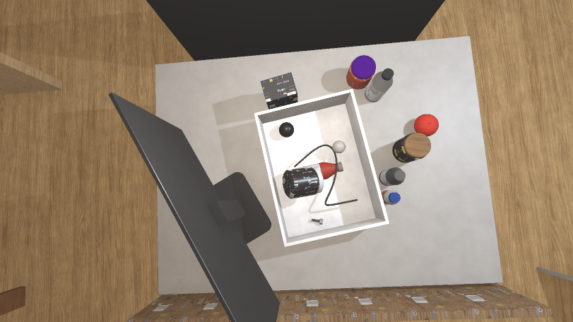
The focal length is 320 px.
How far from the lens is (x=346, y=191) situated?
102.1 cm

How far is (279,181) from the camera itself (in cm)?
103.4

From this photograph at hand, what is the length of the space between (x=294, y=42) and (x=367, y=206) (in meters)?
0.863

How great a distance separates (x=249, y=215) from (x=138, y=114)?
48.7cm

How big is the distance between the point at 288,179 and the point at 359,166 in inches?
10.56

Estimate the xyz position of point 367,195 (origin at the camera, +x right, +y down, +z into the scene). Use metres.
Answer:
(0.259, 0.109, 1.017)

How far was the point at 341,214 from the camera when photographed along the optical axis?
1014 millimetres

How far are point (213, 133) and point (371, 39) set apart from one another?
91.9cm

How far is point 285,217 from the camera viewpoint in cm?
102.1

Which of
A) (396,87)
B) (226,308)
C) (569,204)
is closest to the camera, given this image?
(226,308)

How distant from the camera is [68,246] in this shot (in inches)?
67.95

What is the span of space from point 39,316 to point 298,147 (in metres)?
1.788

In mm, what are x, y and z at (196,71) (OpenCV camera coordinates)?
(-313, -312, 1089)

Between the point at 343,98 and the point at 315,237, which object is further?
the point at 343,98

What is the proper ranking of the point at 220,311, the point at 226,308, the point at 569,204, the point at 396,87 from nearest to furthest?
the point at 226,308
the point at 220,311
the point at 396,87
the point at 569,204

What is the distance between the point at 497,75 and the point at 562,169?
1.884 feet

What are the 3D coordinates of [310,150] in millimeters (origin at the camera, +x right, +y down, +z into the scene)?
(79, -36, 1040)

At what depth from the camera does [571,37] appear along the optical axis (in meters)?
1.720

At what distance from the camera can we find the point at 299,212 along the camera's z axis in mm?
1020

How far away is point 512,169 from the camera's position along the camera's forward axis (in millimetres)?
1664

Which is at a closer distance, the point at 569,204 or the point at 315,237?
the point at 315,237

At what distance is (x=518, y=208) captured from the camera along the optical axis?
1642mm

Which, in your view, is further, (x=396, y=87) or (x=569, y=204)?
(x=569, y=204)
